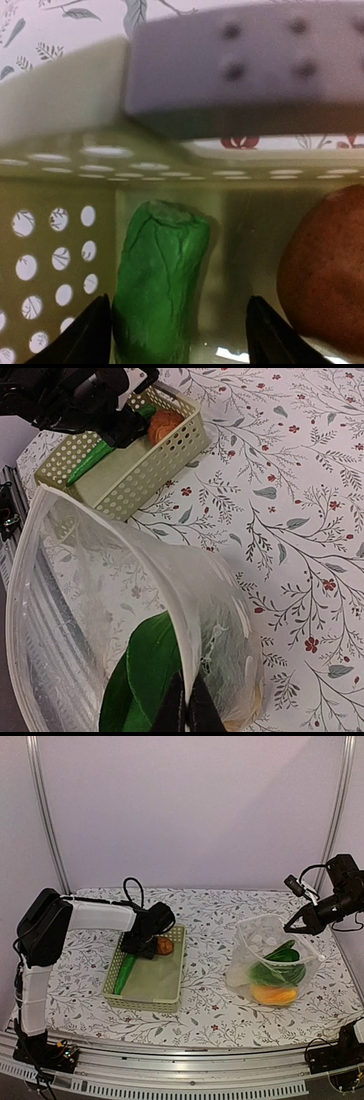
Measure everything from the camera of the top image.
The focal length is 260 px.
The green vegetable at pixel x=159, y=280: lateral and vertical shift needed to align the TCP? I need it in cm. left: 0.6, then up: 2.4
